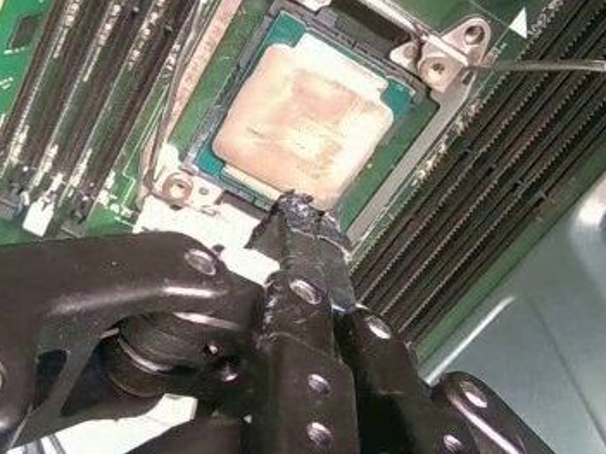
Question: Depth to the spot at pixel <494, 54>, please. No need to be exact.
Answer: 0.20 meters

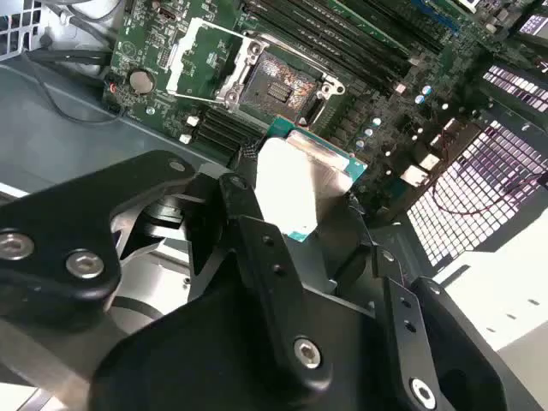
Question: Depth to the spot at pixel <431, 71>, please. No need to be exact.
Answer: 0.29 meters

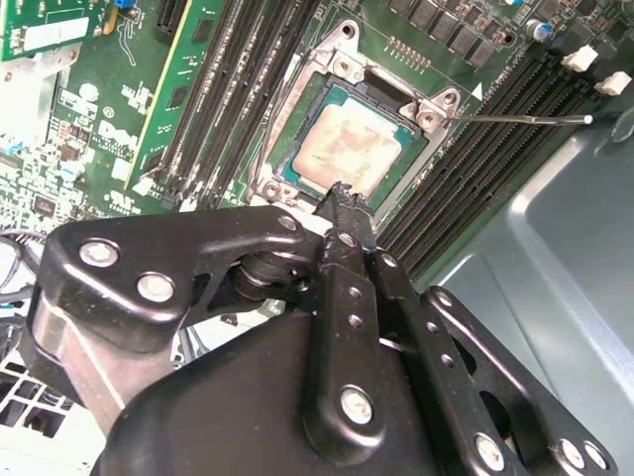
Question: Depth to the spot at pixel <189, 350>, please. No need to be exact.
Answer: 0.23 meters

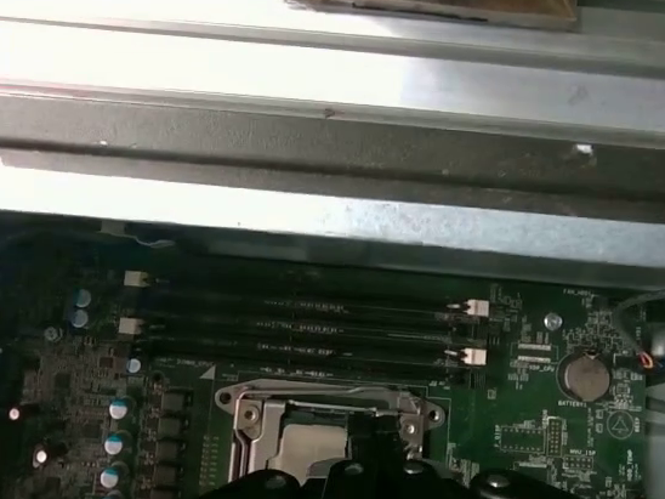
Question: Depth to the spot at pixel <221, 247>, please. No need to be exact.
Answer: 0.22 meters

